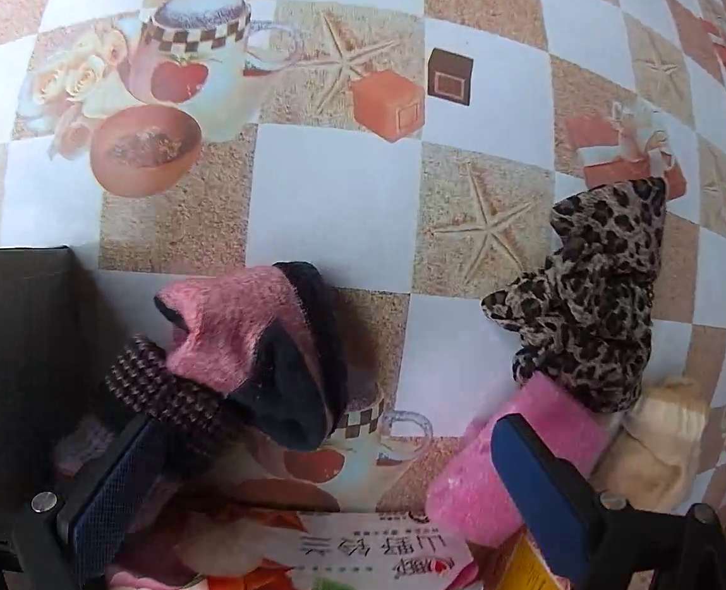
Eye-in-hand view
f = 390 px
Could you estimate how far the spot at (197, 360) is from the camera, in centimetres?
9.0 cm
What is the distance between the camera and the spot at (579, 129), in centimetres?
15.4 cm
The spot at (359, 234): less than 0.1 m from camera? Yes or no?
no
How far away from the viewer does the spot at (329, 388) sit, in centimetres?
11.8 cm
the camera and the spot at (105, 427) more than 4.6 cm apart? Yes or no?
yes
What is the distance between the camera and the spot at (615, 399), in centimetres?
14.8 cm
